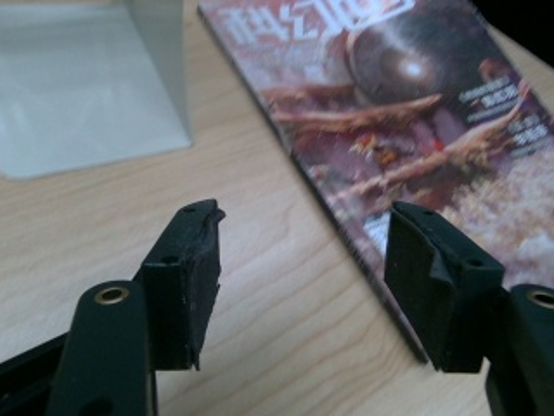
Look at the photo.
Taking depth into account, what's the distance between the spot at pixel (454,208) and the spot at pixel (149,162)? Answer: Straight line: 6.2 in.
What distance separates the spot at pixel (454,208) from the camera? Answer: Its depth is about 8.0 in.
Could you estimate how far the spot at pixel (355,37) is from the camera? Answer: The depth is 10.6 in.
Find the distance between the spot at pixel (177,276) and the spot at pixel (248,115). Answer: About 6.1 in apart.
Next, the distance between the spot at pixel (350,366) and the spot at pixel (239,203). Answer: I'd say 3.3 in.
